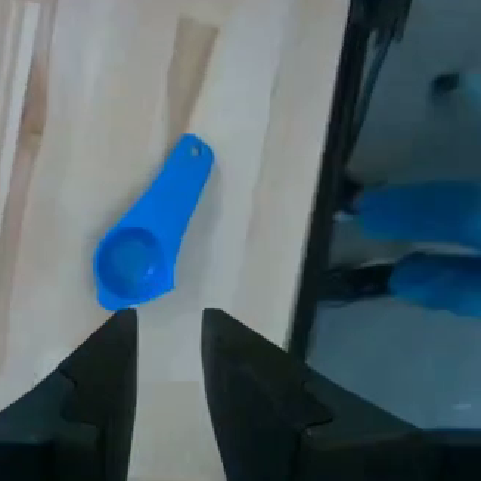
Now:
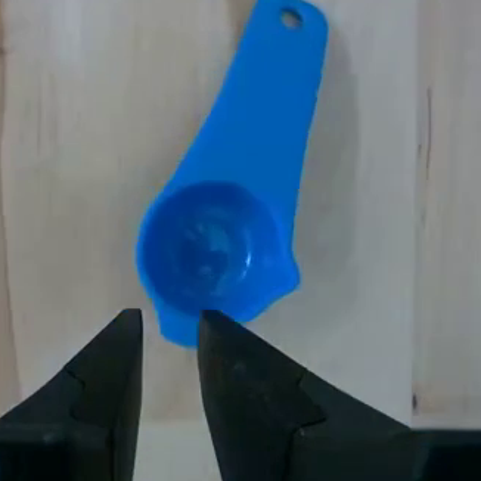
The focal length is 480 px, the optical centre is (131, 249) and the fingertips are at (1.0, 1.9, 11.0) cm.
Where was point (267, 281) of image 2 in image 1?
[158, 283]
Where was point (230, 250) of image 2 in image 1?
[141, 265]
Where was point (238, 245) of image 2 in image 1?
[145, 263]
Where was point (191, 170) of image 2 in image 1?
[130, 220]
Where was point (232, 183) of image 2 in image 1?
[149, 231]
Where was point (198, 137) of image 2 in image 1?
[137, 203]
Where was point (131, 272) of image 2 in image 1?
[86, 266]
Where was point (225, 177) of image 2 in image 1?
[146, 227]
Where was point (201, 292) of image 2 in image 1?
[122, 284]
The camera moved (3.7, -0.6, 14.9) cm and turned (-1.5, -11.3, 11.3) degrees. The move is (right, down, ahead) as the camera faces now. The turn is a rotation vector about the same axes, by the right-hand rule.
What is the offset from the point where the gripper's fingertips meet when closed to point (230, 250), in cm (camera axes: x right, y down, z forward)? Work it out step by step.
Match in image 1: (141, 265)
Lens distortion: small
Corrected for the turn = (141, 265) rotated by (1.5, 11.3, -11.3) degrees = (239, 241)
Parallax in x = 239 - 230 = 9 px, too small to triangulate
Depth by eye: about 17.6 cm
Right of the camera = (x - centre x) * depth / focal length = (230 - 131) * 17.6 / 480 = 3.6 cm
Down from the camera = (y - centre y) * depth / focal length = (250 - 249) * 17.6 / 480 = 0.0 cm
From the fingertips = (right, down, depth) - fingertips = (3.6, 0.0, 17.6) - (1.0, 1.9, 11.0) = (2.6, -1.9, 6.6) cm
Between the fingers? no
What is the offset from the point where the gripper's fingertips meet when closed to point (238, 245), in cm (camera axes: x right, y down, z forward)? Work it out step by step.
Match in image 1: (145, 263)
Lens distortion: small
Corrected for the turn = (145, 263) rotated by (1.5, 11.3, -11.3) degrees = (242, 238)
Parallax in y = 238 - 245 = -7 px, too small to triangulate
Depth by eye: about 17.6 cm
Right of the camera = (x - centre x) * depth / focal length = (238 - 131) * 17.6 / 480 = 3.9 cm
Down from the camera = (y - centre y) * depth / focal length = (245 - 249) * 17.6 / 480 = -0.1 cm
From the fingertips = (right, down, depth) - fingertips = (3.9, -0.1, 17.6) - (1.0, 1.9, 11.0) = (2.9, -2.0, 6.6) cm
Between the fingers? no
